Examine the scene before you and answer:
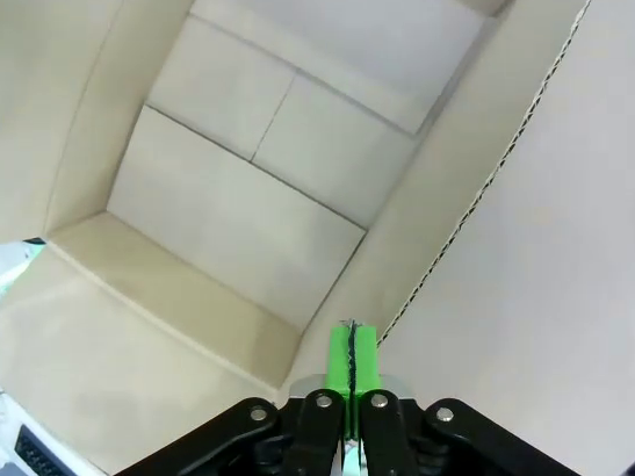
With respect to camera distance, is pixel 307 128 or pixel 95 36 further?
pixel 307 128

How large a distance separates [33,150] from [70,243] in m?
0.102

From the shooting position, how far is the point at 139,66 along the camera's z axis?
0.332 m

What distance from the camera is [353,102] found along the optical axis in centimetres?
34.4

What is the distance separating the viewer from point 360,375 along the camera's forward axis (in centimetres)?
11.8

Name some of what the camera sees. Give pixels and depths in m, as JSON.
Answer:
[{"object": "box floor", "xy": [261, 156], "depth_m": 0.370}]

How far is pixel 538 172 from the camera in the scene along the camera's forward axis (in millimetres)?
330

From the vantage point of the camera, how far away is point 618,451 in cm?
38.5

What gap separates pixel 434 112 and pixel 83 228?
0.339 m

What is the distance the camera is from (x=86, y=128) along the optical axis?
31.1 centimetres

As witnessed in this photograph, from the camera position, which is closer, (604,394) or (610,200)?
(610,200)

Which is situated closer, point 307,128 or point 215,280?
point 307,128

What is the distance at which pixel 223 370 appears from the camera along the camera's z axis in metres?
0.319

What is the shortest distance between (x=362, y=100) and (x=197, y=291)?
0.741 feet

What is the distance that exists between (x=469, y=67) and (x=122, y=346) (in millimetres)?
350

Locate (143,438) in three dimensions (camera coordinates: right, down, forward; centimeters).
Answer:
(-12.8, 14.5, 26.6)

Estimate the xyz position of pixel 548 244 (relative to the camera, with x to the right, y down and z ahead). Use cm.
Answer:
(20.9, 0.6, 34.4)

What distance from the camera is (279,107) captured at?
357 mm
